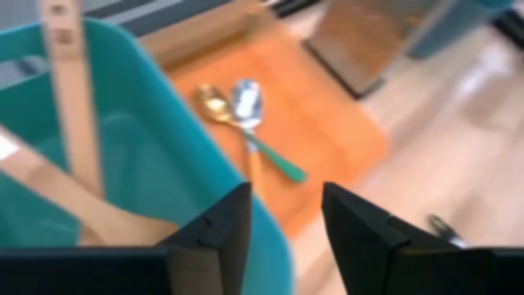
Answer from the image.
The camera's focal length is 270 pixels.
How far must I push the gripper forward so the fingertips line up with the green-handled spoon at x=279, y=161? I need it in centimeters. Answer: 19.9cm
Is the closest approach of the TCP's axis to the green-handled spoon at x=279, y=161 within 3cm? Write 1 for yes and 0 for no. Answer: 0
